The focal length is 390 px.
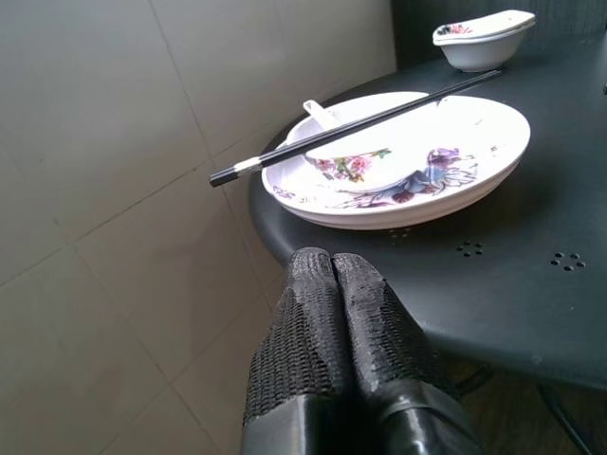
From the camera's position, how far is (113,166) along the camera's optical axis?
40.8cm

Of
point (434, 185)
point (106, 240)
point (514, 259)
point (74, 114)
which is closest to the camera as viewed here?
point (514, 259)

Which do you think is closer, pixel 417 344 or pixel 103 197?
pixel 417 344

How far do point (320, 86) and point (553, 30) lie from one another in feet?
1.259

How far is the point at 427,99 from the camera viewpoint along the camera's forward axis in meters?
0.302

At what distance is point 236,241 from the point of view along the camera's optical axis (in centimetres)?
56.0

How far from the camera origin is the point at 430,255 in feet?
0.821

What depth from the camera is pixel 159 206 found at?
45.8cm

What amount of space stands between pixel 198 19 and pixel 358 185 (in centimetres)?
29.9

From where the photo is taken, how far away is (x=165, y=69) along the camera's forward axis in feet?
1.412

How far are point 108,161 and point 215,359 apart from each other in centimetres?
33.1

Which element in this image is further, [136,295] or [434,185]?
[136,295]

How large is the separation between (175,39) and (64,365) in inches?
14.91

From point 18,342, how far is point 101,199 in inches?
6.29

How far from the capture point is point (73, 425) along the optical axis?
0.434 m

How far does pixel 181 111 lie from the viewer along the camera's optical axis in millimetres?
455

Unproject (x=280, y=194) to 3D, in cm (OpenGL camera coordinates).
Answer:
(-2.0, 2.6, -31.5)

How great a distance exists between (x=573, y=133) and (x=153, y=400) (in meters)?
0.563

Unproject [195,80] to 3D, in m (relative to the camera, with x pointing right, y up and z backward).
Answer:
(-0.131, 0.176, -0.460)

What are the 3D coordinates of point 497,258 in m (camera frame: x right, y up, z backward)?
(0.117, -0.019, -0.232)

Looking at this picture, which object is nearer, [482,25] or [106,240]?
[106,240]

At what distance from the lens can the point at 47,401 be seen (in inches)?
16.04

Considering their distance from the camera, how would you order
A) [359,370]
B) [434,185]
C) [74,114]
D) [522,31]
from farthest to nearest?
[522,31] → [74,114] → [434,185] → [359,370]
